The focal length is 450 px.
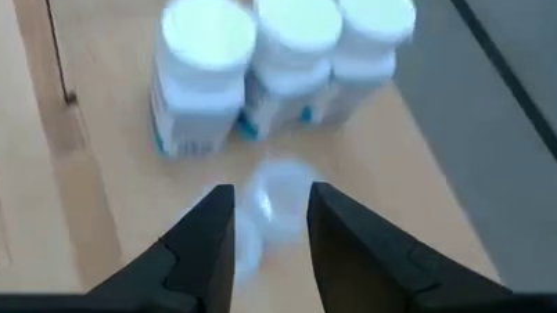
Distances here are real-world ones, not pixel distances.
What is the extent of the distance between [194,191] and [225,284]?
6.07 inches

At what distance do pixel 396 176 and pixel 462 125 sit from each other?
1530 mm

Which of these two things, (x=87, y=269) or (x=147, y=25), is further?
(x=87, y=269)

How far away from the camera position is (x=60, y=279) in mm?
330

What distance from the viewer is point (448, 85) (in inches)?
68.83

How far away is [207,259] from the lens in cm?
6.9

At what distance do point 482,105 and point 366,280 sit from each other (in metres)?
1.853

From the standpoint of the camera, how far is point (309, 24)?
19.4 centimetres

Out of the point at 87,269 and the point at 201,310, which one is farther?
the point at 87,269

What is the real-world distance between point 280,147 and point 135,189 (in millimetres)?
86

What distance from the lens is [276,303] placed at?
0.229m

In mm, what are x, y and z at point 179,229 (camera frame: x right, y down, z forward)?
(-18, 13, 79)

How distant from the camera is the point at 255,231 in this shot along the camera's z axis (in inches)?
7.35

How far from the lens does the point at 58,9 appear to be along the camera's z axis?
249 millimetres

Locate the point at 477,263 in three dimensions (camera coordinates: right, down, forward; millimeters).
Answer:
(112, 61, 273)

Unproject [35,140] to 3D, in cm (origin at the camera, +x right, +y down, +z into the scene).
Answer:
(-20.6, -1.3, 35.9)

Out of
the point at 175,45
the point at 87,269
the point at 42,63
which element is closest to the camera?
the point at 175,45

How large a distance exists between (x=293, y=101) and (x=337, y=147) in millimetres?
62

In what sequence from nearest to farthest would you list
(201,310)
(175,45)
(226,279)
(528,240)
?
(201,310) → (226,279) → (175,45) → (528,240)

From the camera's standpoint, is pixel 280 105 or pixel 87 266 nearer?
pixel 280 105

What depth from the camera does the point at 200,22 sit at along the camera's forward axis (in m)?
0.178

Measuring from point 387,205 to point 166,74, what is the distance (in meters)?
0.151

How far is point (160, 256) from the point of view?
0.068m
